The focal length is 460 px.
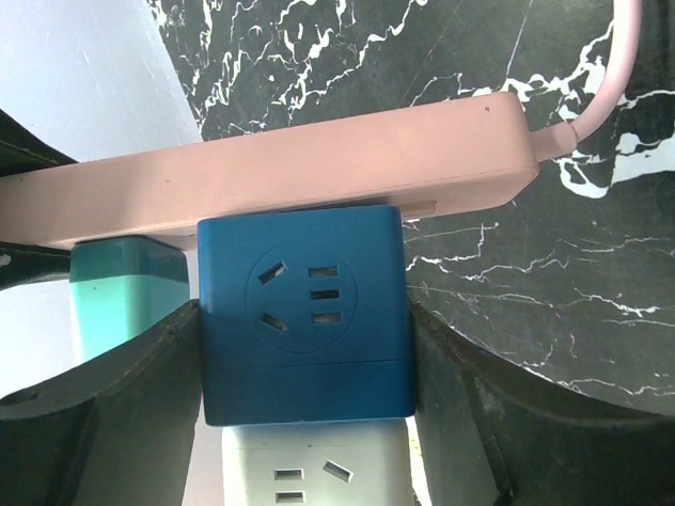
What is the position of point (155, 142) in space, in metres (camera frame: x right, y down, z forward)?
(-0.237, -0.144, 0.588)

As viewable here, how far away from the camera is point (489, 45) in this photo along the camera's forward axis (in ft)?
0.668

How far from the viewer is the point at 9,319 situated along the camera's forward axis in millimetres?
509

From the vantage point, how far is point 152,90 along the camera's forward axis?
58.6cm

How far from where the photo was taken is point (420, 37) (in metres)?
0.234

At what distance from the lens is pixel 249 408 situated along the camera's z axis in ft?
0.405

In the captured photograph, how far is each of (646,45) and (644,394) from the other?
146 mm

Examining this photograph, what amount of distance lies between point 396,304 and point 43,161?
12.8 cm

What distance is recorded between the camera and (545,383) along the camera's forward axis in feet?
0.277

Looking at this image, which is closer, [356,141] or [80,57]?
[356,141]

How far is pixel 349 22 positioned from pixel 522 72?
4.70 inches

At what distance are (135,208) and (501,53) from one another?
0.163 meters

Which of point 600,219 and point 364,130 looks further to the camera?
point 600,219

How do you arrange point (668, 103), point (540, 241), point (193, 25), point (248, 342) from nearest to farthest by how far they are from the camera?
point (248, 342)
point (668, 103)
point (540, 241)
point (193, 25)

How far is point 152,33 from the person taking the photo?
1.921 feet

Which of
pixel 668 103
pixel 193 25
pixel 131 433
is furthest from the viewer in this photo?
pixel 193 25

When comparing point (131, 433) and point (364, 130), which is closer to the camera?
point (131, 433)

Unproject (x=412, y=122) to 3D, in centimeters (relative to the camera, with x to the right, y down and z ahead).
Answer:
(2.2, -3.8, 13.6)

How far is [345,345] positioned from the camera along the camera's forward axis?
0.409 feet

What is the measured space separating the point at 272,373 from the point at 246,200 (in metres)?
0.050

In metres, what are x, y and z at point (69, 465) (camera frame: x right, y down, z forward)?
(-0.038, 0.030, 0.063)

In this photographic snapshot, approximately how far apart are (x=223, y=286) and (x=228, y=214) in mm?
22

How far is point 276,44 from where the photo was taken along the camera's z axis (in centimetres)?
35.2
